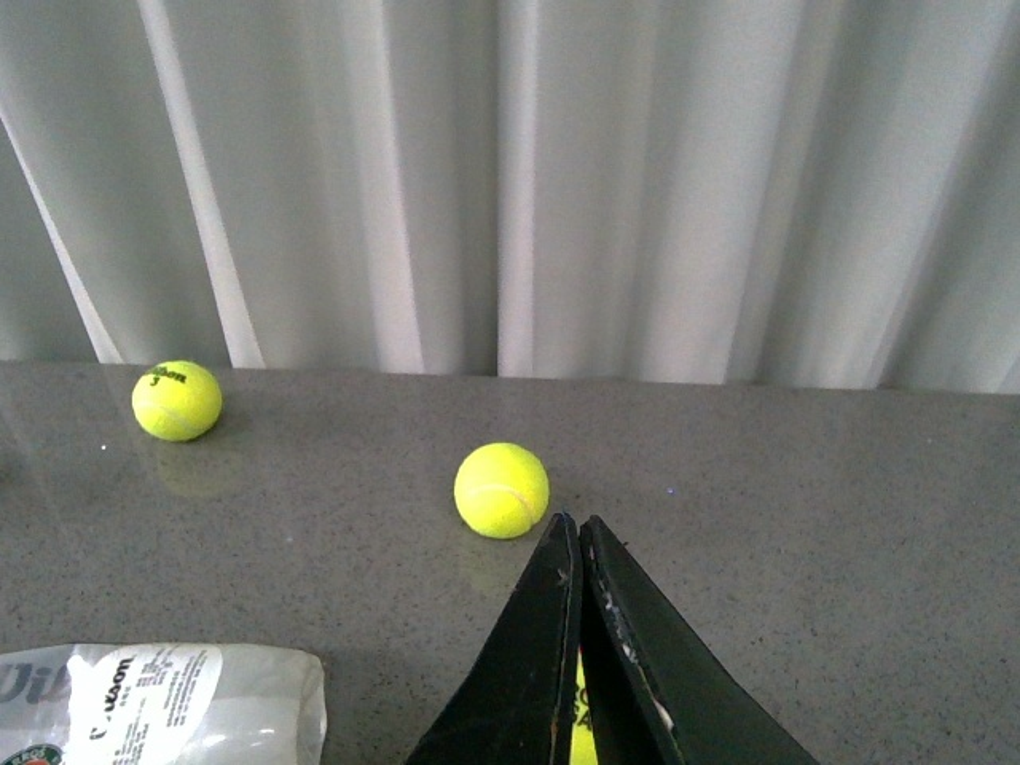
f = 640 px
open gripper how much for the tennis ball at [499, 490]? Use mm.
67 millimeters.

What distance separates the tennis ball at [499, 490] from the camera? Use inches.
16.8 inches.

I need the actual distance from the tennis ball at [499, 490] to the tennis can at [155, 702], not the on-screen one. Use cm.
22.6 centimeters.

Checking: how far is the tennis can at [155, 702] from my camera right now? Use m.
0.262 meters.

